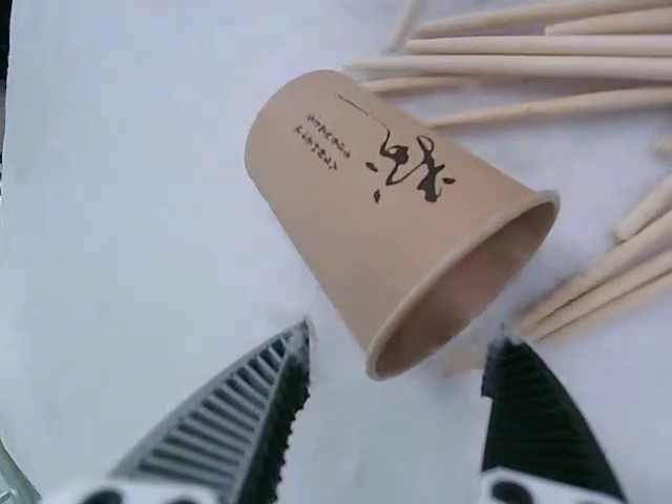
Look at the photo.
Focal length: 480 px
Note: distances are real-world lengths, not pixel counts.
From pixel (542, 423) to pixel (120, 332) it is 0.255 metres.
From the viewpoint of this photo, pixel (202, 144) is 0.219 metres away.
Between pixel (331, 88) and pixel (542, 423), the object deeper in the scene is pixel (331, 88).
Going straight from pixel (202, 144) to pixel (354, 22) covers 0.090 metres.
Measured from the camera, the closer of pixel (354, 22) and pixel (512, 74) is pixel (512, 74).
